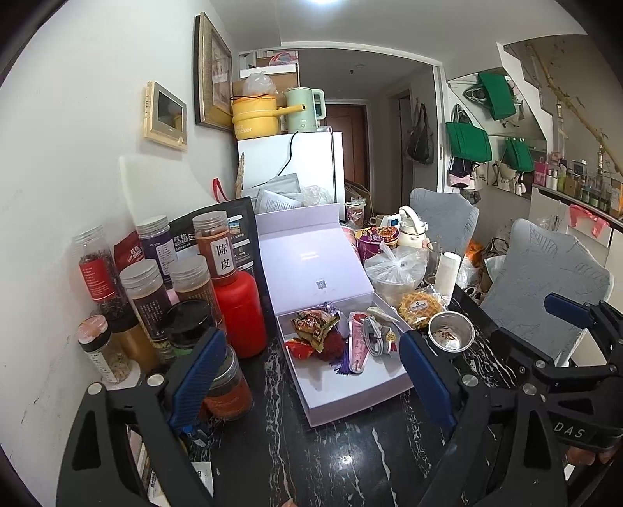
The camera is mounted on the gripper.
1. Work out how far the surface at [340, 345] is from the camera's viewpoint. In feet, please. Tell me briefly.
Maybe 1.3 feet.
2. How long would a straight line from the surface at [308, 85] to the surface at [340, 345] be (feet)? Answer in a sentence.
The distance is about 10.6 feet.
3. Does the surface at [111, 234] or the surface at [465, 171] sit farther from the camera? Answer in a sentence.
The surface at [465, 171] sits farther back.
